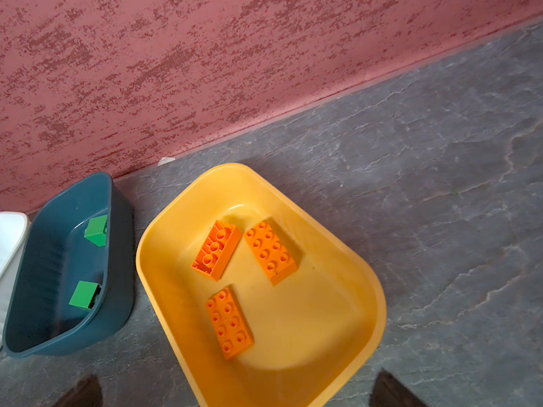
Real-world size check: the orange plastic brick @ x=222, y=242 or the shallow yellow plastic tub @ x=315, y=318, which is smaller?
orange plastic brick
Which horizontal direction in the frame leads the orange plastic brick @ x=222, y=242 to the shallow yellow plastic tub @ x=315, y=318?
right
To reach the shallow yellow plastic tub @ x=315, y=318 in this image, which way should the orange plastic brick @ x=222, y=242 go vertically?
down
